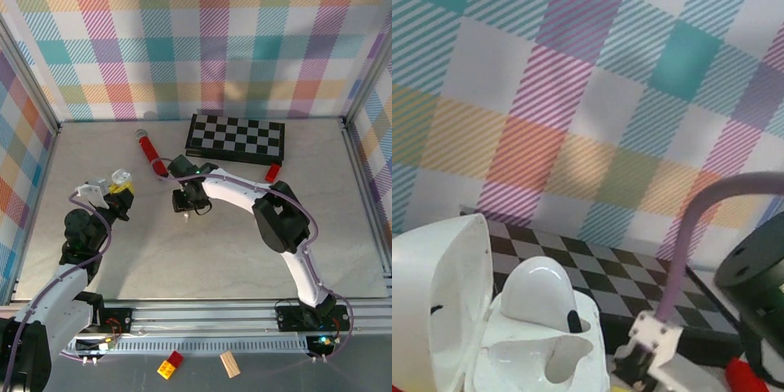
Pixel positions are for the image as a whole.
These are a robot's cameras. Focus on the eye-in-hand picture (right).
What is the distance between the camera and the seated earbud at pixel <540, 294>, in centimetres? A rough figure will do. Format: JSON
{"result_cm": 8}
